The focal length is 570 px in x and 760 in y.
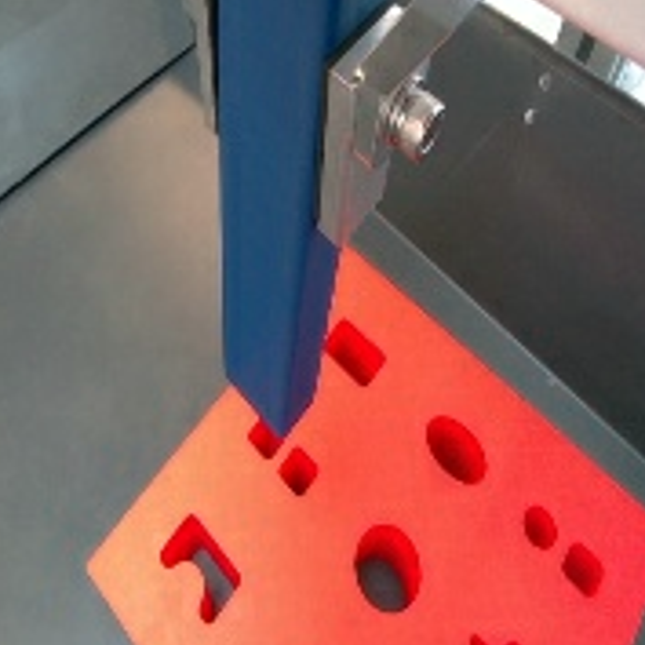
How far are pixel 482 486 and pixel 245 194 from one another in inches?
9.43

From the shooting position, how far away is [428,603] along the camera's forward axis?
1.025ft

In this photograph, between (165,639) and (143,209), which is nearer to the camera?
(165,639)

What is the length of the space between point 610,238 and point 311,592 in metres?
0.246

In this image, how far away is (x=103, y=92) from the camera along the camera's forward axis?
507 millimetres

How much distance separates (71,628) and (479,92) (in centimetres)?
36.8

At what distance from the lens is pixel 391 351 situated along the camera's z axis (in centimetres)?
37.3

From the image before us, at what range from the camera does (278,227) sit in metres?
0.148

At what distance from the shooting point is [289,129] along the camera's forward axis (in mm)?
127

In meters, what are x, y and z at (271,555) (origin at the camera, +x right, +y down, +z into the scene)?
(-0.028, 0.095, 0.316)

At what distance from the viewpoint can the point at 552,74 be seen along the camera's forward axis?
14.23 inches

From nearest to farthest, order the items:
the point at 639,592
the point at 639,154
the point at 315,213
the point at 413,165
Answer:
the point at 315,213 < the point at 639,592 < the point at 639,154 < the point at 413,165

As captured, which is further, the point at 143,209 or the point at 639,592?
the point at 143,209

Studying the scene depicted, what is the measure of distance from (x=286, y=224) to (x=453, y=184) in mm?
309

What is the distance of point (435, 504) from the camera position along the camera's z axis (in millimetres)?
334

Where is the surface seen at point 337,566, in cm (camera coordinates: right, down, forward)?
(0.7, 9.8, 31.6)

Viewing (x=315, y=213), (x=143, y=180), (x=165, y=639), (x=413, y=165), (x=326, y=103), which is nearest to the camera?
(x=326, y=103)

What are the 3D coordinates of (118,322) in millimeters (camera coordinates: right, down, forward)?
(-157, 0, 424)

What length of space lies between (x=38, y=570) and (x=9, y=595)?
0.019m

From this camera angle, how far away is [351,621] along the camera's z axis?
30.6 cm

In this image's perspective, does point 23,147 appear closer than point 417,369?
No

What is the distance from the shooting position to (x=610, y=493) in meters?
0.345

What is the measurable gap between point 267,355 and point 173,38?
0.439 metres
